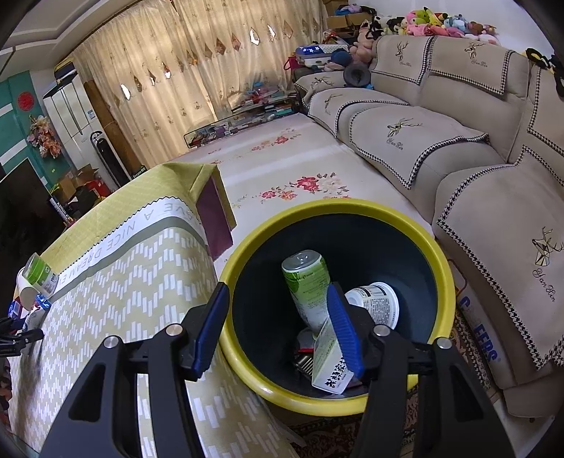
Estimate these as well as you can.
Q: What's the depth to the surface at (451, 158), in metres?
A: 0.606m.
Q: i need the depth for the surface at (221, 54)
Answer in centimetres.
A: Depth: 189.0cm.
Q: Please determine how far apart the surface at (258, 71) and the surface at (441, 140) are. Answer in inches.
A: 90.4in or so.
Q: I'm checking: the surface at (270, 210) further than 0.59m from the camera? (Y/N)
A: Y
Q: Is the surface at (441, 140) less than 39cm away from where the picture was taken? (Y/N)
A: N
